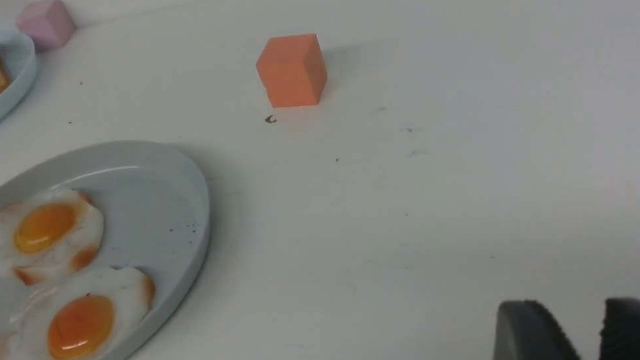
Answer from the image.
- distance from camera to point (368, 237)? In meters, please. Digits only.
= 0.321
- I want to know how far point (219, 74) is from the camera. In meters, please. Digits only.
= 0.484
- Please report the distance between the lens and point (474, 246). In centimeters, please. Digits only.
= 29.8
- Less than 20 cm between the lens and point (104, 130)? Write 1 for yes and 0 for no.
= 0
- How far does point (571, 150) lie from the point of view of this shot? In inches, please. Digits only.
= 12.9
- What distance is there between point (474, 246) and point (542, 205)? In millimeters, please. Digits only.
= 43
